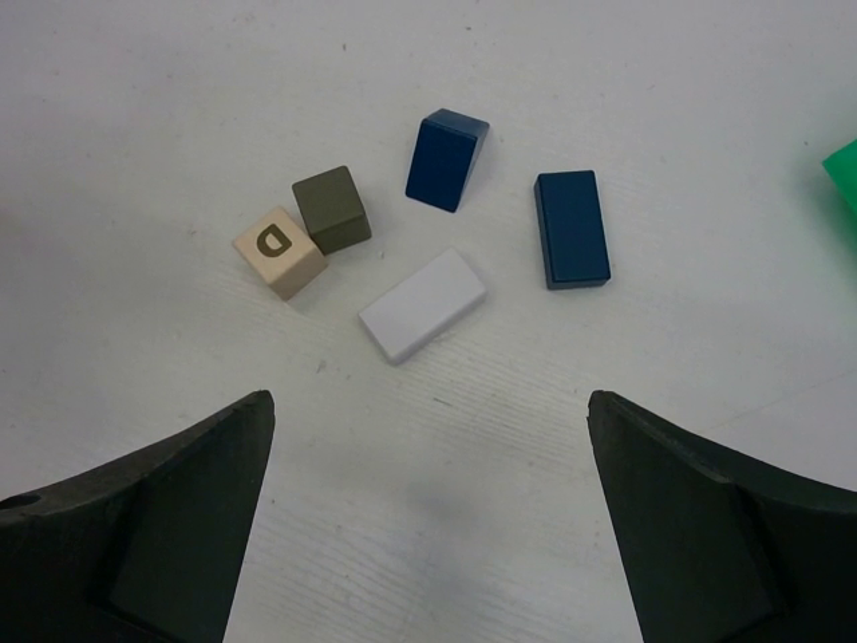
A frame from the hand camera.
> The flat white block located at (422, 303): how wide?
Roughly 3.2 centimeters.
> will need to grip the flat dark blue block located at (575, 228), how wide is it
Best guess: 3.2 centimeters.
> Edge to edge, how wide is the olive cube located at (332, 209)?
It's about 2.8 centimeters across.
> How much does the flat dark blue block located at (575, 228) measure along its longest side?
Looks like 6.0 centimeters.
